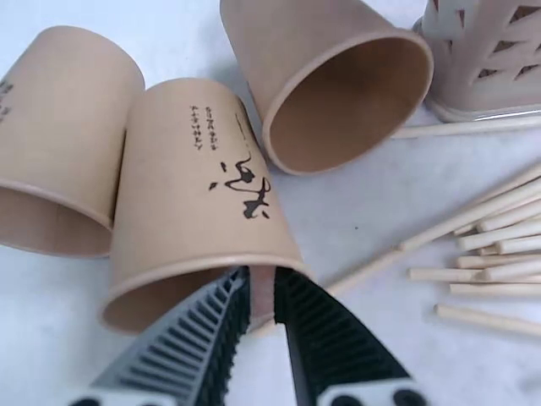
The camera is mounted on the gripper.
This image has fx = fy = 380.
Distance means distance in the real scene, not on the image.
The distance from the point at x=533, y=344 to the point at x=28, y=107 is 0.213 m.
The z-distance from the camera to the point at x=506, y=320 is 0.150 m.
Ranking the point at x=283, y=262 and the point at x=533, y=344 by depth, the farther comes out as the point at x=533, y=344.
The distance between the lens and the point at x=337, y=183 is 0.184 m.
For the point at x=28, y=107 versus the point at x=18, y=25, closer to the camera is the point at x=28, y=107.
The estimated depth of the point at x=405, y=115 from the camera is 0.172 m.
